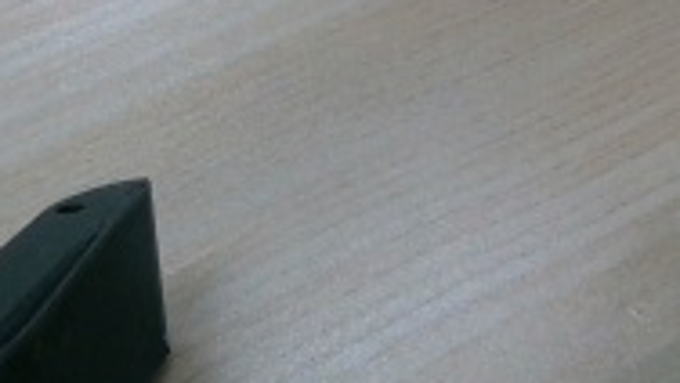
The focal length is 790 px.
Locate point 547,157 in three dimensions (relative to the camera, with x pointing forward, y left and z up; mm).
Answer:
(116, -31, 5)

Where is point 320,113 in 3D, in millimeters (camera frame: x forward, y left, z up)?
(122, 3, 12)

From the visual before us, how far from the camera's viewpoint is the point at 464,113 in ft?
0.395

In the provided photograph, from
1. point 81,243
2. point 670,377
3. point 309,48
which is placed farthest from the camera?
point 309,48

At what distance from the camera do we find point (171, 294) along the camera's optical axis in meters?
0.110

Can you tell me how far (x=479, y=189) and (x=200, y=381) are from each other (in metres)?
0.047

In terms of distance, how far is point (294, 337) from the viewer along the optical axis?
0.106 metres

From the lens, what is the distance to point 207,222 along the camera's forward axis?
115mm

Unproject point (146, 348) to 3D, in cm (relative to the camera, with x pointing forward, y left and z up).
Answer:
(8.8, 2.1, -1.7)

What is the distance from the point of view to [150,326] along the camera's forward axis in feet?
0.287

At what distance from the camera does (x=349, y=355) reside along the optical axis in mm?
104

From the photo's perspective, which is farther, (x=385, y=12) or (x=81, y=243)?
(x=385, y=12)

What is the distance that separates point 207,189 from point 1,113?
1.42 inches

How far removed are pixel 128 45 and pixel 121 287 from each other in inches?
2.45

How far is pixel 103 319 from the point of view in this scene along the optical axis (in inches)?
2.99

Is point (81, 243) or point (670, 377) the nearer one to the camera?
point (81, 243)

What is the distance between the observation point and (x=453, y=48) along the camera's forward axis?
0.414 feet

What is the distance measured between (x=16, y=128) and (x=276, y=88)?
40 millimetres

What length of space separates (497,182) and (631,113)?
25mm

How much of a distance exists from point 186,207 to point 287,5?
0.130 ft

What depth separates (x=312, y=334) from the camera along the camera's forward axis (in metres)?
0.106

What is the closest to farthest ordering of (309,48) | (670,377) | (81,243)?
(81,243) → (670,377) → (309,48)

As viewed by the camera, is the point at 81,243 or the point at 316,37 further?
the point at 316,37
